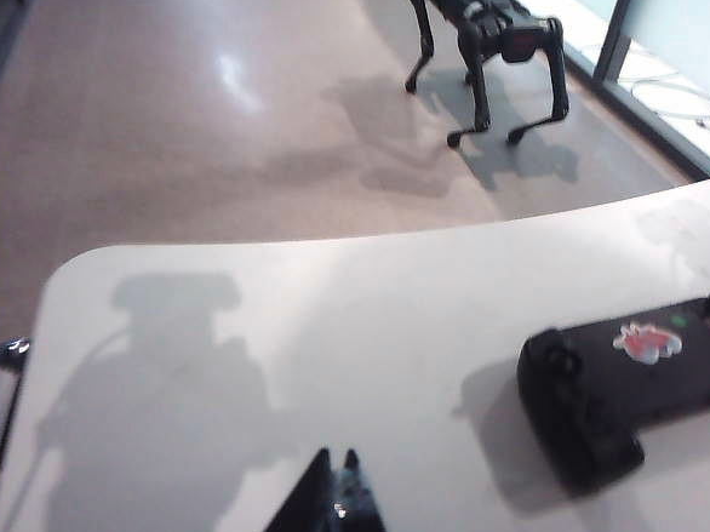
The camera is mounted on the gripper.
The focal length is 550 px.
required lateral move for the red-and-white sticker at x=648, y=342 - Right
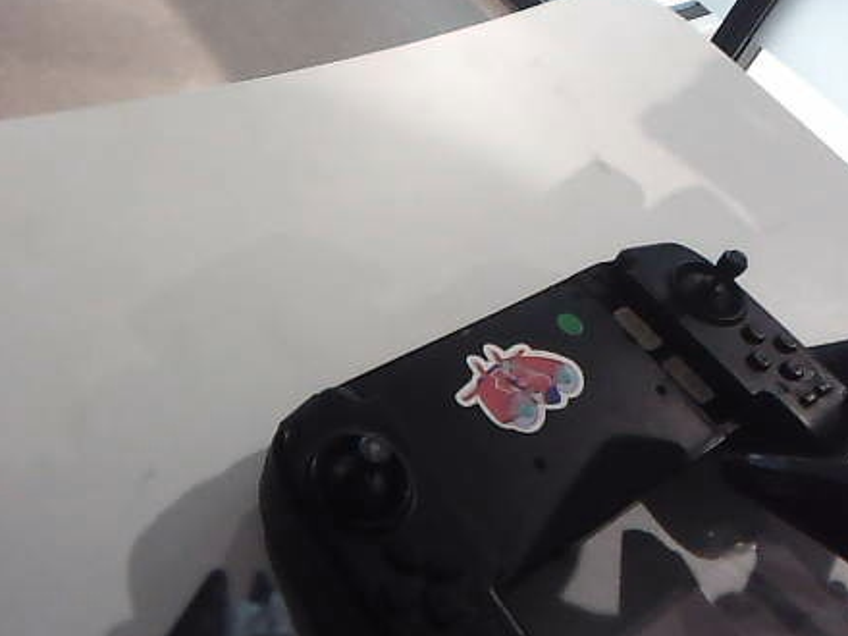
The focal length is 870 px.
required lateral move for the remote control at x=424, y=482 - Right
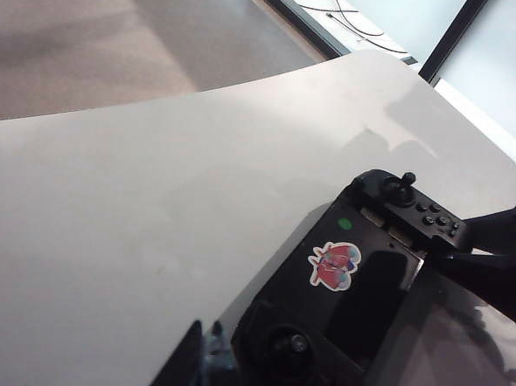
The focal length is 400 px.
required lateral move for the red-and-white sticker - Right
